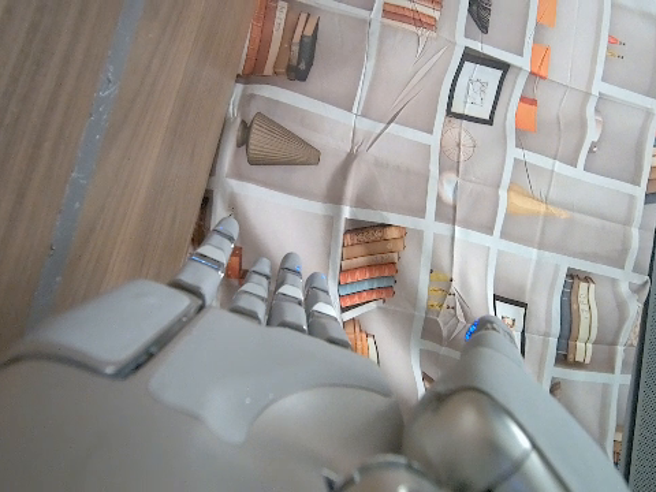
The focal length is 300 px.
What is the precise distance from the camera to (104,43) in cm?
18.8

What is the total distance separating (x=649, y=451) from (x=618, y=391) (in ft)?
2.61

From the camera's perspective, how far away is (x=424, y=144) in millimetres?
548

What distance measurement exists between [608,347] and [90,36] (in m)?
0.86

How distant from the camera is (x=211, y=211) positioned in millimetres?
459

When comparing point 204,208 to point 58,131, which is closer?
point 58,131

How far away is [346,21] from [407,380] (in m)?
0.58

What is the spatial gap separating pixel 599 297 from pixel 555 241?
5.58 inches

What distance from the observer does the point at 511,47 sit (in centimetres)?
58.3

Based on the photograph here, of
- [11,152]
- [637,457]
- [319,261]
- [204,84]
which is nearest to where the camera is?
[11,152]

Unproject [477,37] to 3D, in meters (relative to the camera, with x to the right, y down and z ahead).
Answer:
(0.271, -0.348, 0.569)

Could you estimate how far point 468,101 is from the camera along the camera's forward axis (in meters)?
0.57

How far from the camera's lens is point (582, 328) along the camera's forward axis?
592 mm

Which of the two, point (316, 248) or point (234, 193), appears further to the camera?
point (316, 248)

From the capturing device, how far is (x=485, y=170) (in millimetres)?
559

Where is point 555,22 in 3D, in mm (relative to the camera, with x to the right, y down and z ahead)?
(435, -395, 605)

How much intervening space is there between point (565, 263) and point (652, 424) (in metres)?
0.97

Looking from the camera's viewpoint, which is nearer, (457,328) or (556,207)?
(457,328)

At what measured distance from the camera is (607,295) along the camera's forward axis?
0.61m

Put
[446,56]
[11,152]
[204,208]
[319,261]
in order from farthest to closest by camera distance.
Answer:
1. [446,56]
2. [319,261]
3. [204,208]
4. [11,152]

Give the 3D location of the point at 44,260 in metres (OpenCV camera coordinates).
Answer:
(-0.168, 0.008, 0.176)

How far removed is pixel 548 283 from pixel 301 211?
488 mm

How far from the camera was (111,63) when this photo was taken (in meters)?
0.20
